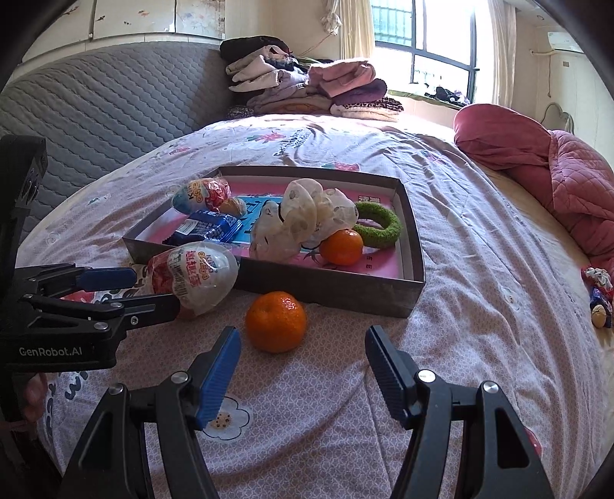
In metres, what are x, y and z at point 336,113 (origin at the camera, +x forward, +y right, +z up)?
(1.027, 0.165, 0.811)

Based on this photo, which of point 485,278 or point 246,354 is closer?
point 246,354

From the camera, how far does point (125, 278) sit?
164 mm

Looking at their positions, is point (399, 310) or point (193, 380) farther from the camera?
point (399, 310)

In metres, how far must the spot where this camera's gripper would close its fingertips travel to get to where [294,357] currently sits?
0.03

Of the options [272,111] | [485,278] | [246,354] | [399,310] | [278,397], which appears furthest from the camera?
[272,111]

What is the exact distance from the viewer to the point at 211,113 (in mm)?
1012

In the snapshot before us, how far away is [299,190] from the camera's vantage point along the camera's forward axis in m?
0.17

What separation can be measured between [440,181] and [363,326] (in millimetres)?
382

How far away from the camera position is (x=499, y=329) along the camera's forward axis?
0.15 metres

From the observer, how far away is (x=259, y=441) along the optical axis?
0.11 metres

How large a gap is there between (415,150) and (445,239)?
406 millimetres

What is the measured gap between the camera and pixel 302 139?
56.3 cm

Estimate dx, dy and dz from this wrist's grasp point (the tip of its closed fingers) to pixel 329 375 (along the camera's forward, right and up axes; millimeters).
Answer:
(9, 15, -31)

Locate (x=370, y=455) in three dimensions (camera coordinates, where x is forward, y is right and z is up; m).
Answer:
(0.099, 0.037, -0.105)

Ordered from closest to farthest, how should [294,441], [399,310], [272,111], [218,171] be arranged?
[294,441] → [399,310] → [218,171] → [272,111]

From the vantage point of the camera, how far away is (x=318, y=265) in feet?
0.69

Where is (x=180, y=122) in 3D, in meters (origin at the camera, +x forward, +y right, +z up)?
(0.844, -0.584, 0.691)

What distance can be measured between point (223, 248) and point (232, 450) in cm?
13.6

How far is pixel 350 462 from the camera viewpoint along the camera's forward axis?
0.319ft

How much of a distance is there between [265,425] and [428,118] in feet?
9.96

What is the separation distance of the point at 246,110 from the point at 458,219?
4.294 feet

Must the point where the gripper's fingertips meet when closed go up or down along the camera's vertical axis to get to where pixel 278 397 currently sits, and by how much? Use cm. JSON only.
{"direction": "down", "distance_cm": 4.2}

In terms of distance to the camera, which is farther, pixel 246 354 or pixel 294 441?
pixel 246 354

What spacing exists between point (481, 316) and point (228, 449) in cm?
21.6

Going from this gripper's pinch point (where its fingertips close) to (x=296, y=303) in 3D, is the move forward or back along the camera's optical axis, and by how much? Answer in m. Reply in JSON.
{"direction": "forward", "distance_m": 0.020}

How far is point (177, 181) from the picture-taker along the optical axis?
378 mm
